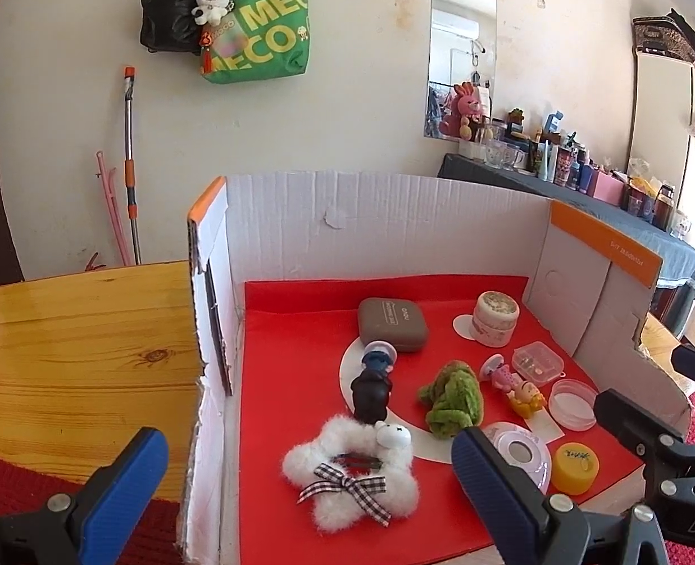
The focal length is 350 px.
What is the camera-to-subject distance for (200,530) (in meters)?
0.085

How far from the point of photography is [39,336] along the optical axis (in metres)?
0.217

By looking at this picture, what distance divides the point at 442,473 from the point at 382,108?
1.228m

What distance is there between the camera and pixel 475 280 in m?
0.288

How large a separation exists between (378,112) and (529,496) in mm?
1267

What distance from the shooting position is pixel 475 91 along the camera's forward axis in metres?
1.124

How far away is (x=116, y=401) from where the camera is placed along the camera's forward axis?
0.173 metres

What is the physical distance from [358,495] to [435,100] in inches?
52.56

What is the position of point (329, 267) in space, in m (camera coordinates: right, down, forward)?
(-0.013, -0.011, 0.259)

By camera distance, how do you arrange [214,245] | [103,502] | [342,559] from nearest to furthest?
[103,502] < [342,559] < [214,245]

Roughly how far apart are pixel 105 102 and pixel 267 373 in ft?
4.113

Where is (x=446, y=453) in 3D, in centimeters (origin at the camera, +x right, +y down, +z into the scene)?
(5.4, 8.6, 15.8)

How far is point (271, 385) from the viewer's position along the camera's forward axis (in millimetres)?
194

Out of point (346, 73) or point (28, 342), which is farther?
point (346, 73)

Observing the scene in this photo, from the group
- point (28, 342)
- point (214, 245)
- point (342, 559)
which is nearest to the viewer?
point (342, 559)

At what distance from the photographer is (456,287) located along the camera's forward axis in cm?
28.7

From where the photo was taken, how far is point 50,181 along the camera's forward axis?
92.8 centimetres

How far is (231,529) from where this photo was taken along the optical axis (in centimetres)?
11.0

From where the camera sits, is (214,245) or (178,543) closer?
(178,543)

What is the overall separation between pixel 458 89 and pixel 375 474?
137.2 cm

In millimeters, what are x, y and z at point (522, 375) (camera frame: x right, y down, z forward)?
(125, 60, 215)

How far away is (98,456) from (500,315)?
27.6 cm
